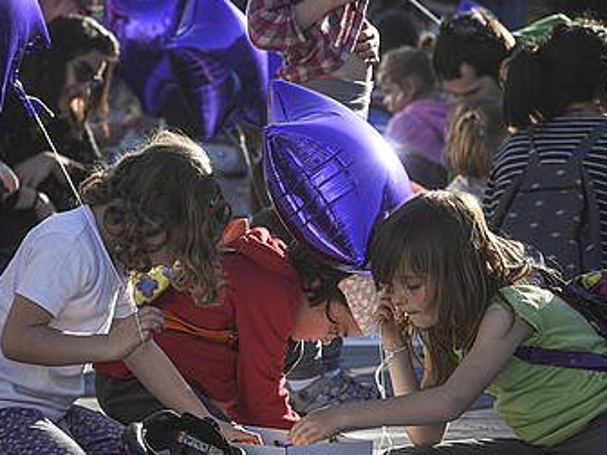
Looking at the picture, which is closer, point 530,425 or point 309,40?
point 530,425

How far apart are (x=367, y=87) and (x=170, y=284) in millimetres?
1426

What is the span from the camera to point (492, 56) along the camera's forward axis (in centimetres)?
707

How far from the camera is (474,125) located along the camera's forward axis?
6814 mm

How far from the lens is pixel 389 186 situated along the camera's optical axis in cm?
499

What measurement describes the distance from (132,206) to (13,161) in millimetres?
2733

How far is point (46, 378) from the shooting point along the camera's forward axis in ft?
15.3

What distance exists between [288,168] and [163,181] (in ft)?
1.49

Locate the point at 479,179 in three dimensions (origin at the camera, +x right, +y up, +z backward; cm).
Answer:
(62, 17, -680)

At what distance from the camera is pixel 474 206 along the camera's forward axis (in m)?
4.66

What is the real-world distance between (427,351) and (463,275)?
31 cm

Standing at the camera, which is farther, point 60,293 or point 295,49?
point 295,49

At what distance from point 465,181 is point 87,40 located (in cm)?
147

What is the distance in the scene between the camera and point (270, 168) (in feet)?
16.0

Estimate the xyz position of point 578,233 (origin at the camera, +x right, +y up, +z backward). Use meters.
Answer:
(0.80, -0.02, -5.60)

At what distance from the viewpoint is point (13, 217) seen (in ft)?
23.2

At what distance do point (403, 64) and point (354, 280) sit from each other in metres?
3.49

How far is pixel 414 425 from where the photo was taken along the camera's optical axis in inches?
185

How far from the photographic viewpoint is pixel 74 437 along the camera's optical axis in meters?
4.74

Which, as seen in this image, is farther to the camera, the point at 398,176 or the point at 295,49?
the point at 295,49

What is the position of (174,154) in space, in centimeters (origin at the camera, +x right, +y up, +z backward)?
(-30, 17, -454)
